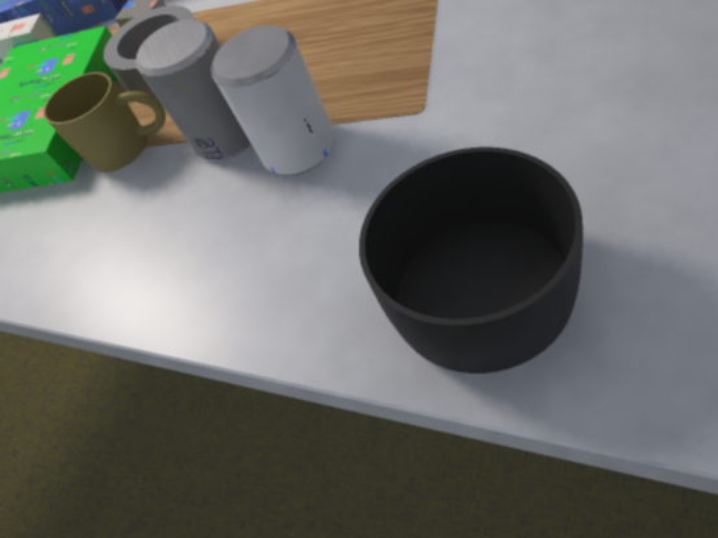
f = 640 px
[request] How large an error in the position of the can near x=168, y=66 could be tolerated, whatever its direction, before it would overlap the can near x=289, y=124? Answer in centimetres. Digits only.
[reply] 1.5
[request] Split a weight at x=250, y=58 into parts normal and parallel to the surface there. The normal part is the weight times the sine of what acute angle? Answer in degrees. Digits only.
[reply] 90
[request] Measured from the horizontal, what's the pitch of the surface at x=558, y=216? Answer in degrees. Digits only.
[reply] 87
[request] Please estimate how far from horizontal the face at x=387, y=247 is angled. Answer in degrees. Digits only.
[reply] 87
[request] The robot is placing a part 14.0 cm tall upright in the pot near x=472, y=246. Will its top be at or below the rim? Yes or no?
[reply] No.
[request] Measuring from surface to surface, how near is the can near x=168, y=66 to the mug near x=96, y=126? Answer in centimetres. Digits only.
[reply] 1.9
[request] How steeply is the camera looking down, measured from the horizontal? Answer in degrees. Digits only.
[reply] 50
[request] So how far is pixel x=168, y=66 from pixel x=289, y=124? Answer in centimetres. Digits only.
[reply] 11.3
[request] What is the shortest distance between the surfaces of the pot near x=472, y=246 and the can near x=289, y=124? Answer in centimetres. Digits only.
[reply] 13.8
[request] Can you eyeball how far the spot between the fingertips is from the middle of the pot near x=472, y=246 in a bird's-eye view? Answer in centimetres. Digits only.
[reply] 24.7
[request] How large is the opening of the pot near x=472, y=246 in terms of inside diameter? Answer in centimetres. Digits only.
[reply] 13.5
